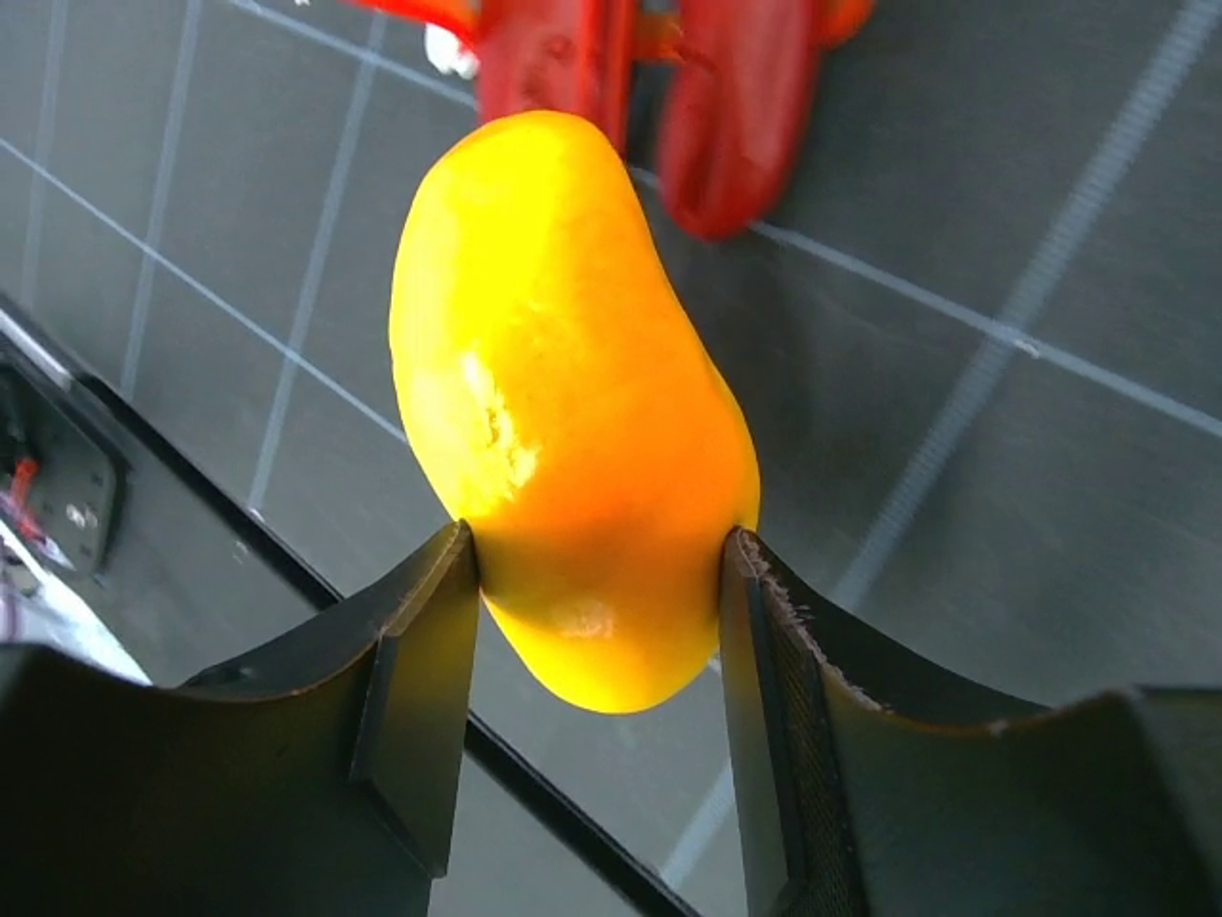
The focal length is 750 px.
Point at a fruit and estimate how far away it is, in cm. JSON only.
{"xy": [575, 425], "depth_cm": 12.5}
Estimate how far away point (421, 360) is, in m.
0.133
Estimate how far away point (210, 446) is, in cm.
31.5
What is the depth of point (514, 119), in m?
0.139
